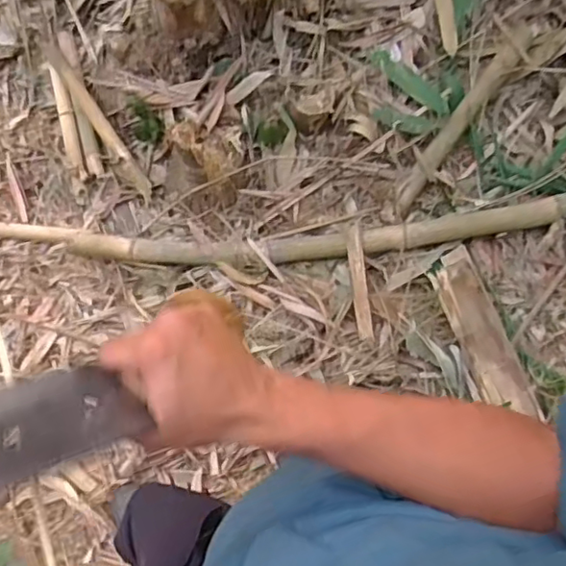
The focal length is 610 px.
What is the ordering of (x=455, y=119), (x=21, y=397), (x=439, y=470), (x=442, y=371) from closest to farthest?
(x=21, y=397) < (x=439, y=470) < (x=442, y=371) < (x=455, y=119)

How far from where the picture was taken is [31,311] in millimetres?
1499

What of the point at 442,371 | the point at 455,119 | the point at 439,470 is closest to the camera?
the point at 439,470

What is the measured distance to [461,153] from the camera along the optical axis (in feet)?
5.101

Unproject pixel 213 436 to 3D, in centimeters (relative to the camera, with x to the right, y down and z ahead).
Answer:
(-4.4, 9.9, 38.6)

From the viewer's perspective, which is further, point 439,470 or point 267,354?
point 267,354

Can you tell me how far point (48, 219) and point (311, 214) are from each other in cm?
69.7

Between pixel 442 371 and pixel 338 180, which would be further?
pixel 338 180

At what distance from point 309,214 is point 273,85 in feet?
1.100

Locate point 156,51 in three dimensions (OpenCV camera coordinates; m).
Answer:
(-0.325, -0.592, 1.556)

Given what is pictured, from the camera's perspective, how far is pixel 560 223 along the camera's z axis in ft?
4.967

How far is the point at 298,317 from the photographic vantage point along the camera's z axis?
1441 mm

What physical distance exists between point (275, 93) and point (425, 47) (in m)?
0.399

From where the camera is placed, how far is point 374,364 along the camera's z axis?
4.519 feet

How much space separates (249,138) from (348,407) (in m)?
1.217

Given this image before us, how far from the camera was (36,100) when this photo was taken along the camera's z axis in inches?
66.38

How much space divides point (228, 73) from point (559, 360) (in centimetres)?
107.0

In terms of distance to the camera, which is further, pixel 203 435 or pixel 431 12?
pixel 431 12

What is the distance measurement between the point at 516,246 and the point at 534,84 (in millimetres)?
442

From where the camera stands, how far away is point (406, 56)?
1574mm

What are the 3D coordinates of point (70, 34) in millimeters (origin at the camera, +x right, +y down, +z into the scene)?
(-605, -707, 1719)

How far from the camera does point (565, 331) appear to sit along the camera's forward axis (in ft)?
4.739

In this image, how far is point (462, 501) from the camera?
0.382m
